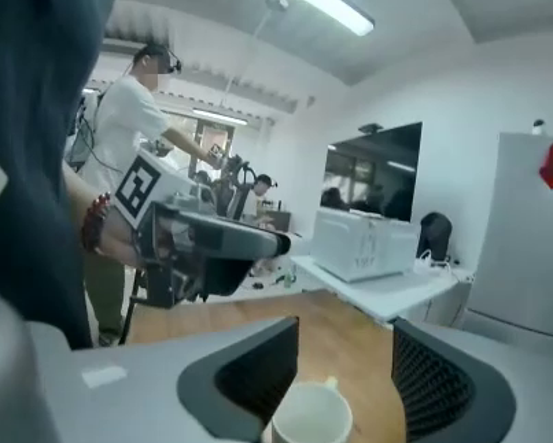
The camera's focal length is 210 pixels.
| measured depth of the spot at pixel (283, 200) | 414.5 cm. |
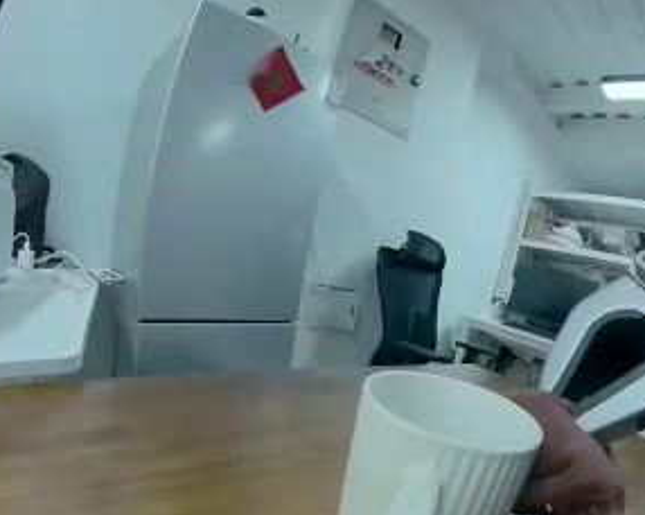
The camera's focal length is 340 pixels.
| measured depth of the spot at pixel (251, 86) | 96.7 cm. |
